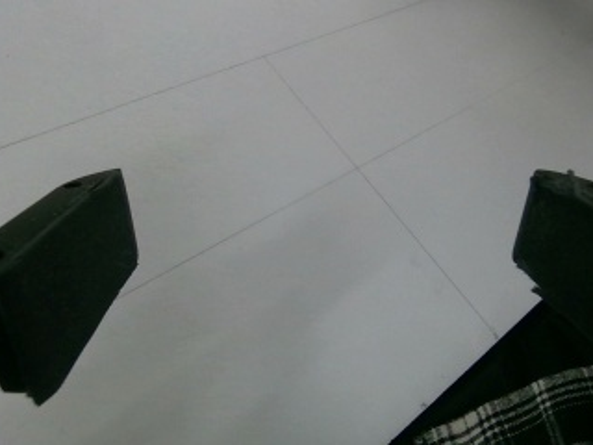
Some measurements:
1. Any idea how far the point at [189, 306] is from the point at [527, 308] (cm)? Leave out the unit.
16.0
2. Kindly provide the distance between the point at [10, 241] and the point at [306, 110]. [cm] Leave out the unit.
18.5
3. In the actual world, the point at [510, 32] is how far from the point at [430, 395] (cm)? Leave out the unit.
27.0
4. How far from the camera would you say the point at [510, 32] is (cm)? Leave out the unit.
29.7
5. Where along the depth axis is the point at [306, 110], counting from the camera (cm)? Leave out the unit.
22.9
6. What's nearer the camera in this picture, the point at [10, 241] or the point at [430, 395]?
point at [10, 241]
